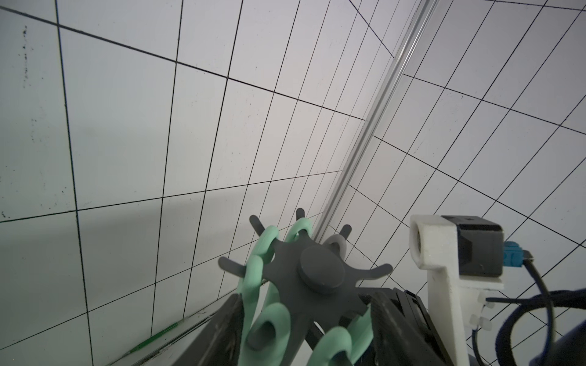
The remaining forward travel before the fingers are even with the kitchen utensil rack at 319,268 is 2.4 cm.
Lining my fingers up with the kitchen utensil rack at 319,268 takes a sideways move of 1.0 cm right.
